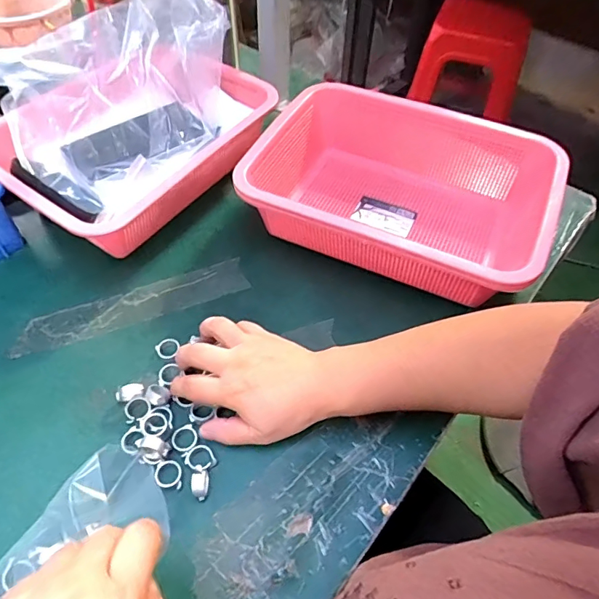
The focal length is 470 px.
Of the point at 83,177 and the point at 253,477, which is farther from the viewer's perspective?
the point at 83,177

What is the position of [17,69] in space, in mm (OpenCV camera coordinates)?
(-294, -239, 490)

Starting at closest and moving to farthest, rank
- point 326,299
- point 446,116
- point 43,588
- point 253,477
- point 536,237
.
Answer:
point 43,588, point 253,477, point 536,237, point 326,299, point 446,116

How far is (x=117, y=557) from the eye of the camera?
0.785ft

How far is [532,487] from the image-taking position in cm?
33.4

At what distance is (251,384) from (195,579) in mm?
143

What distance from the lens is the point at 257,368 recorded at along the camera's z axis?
37.4 centimetres

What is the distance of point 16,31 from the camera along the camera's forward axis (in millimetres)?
673

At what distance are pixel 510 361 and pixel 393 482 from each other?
0.138m

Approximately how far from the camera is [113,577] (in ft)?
0.753

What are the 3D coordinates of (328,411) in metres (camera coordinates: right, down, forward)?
(0.024, 0.090, 0.376)

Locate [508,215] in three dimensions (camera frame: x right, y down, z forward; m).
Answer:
(0.224, -0.090, 0.504)

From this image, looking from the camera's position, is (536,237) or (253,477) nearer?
(253,477)

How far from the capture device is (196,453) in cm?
38.5

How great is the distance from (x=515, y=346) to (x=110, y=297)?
0.380 m

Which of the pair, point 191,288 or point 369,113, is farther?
point 369,113

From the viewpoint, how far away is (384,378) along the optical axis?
0.363m

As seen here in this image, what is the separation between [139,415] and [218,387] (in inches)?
3.34

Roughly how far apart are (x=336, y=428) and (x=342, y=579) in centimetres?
11.2

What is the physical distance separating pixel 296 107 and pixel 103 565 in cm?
46.6

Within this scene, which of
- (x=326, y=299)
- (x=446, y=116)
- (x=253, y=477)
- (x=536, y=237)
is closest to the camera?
(x=253, y=477)

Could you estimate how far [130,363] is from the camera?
0.439m

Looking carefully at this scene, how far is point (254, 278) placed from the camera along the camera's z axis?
501 millimetres
